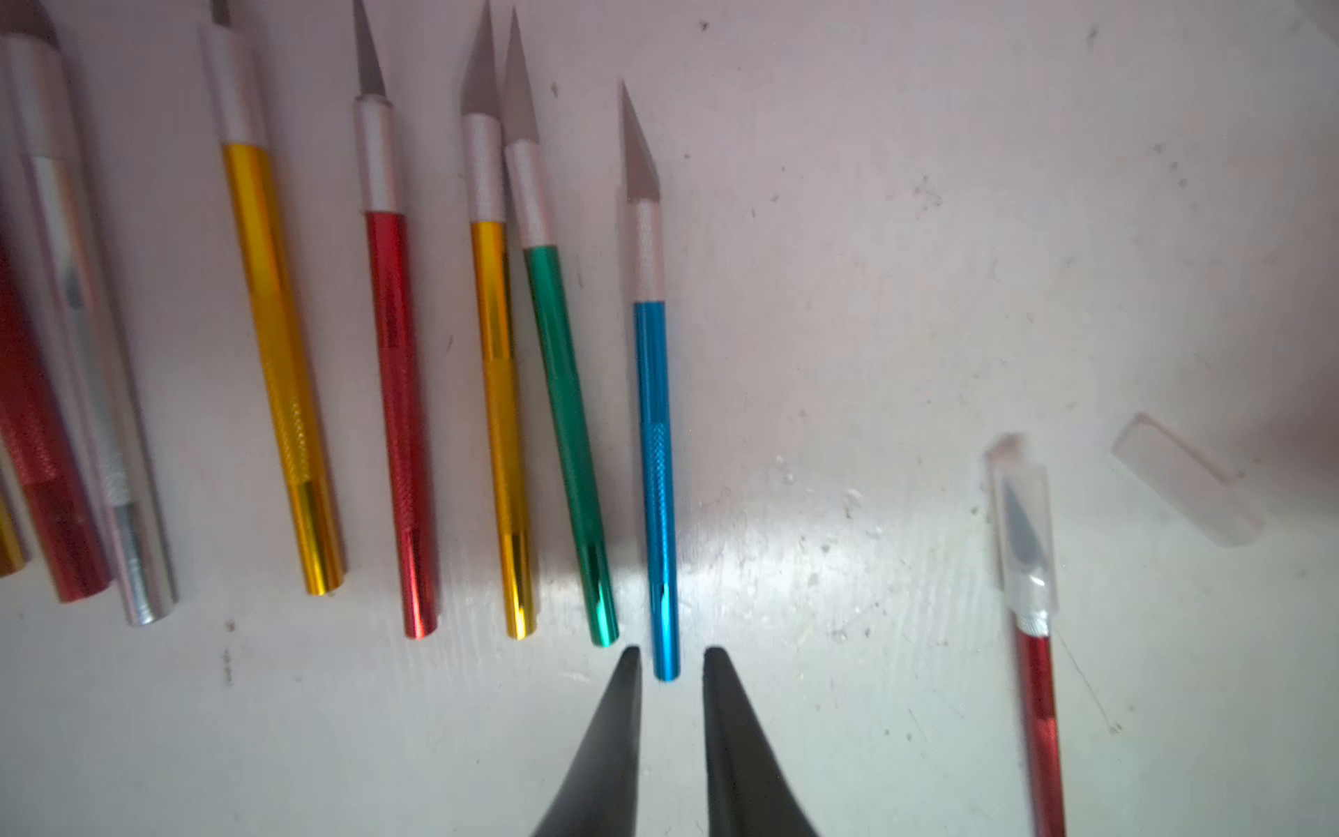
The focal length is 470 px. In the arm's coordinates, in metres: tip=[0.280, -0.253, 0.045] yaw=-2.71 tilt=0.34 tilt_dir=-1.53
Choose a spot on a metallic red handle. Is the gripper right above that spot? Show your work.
Metallic red handle: pixel (392, 298)
Going straight down, the gripper lands at: (658, 603)
Offset right in the picture ≈ -0.057 m
Offset up in the picture ≈ 0.072 m
Picture right, in the arm's axes = (cos(yaw), sin(yaw)) = (cos(-2.71), sin(-2.71)) = (-0.908, -0.418)
Picture up, in the arm's axes = (-sin(yaw), cos(yaw)) = (0.418, -0.908)
Move = offset right × picture right + offset up × picture up = -0.057 × (-0.908, -0.418) + 0.072 × (0.418, -0.908) = (0.082, -0.042) m
Goal = tip + move = (0.280, -0.253) + (0.082, -0.042) = (0.362, -0.295) m
Length of the move = √(0.082² + (-0.042)²) = 0.092 m
Lined up (within 0.02 m)? 0.092 ≥ 0.02, so no
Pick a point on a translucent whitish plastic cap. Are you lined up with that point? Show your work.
Translucent whitish plastic cap: pixel (1020, 478)
Going straight down, the gripper lands at: (658, 603)
Offset right in the picture ≈ 0.102 m
Offset up in the picture ≈ 0.027 m
Picture right, in the arm's axes = (cos(yaw), sin(yaw)) = (cos(-2.71), sin(-2.71)) = (-0.908, -0.418)
Picture up, in the arm's axes = (-sin(yaw), cos(yaw)) = (0.418, -0.908)
Move = offset right × picture right + offset up × picture up = 0.102 × (-0.908, -0.418) + 0.027 × (0.418, -0.908) = (-0.081, -0.067) m
Goal = tip + move = (0.280, -0.253) + (-0.081, -0.067) = (0.199, -0.320) m
Length of the move = √((-0.081)² + (-0.067)²) = 0.105 m
Lined up (within 0.02 m)? 0.105 ≥ 0.02, so no
